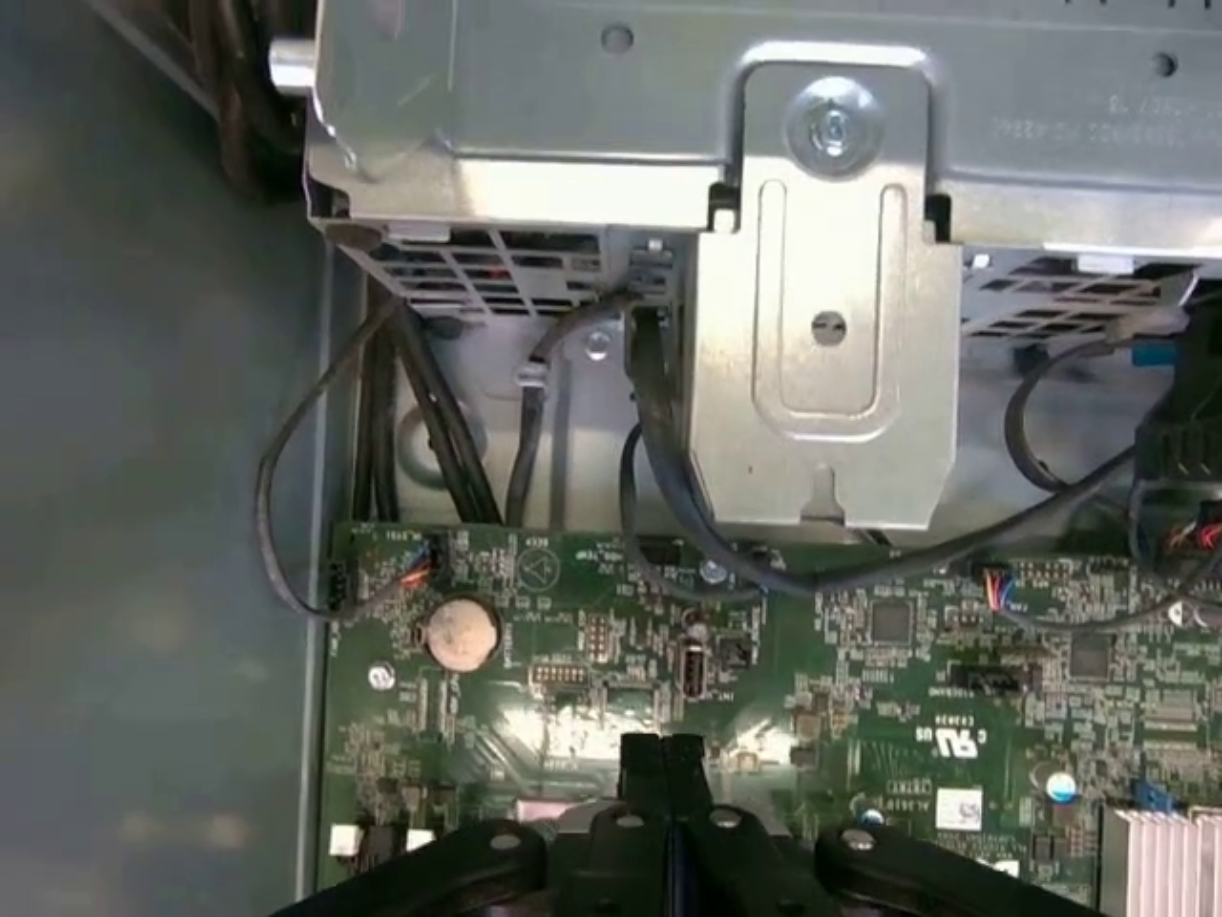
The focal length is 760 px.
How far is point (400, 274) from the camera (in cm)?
18.2
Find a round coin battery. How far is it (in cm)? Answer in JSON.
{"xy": [463, 629], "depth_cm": 21.2}
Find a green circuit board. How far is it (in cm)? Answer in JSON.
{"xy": [919, 650], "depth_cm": 21.7}
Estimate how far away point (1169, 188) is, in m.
0.138
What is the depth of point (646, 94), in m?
0.138
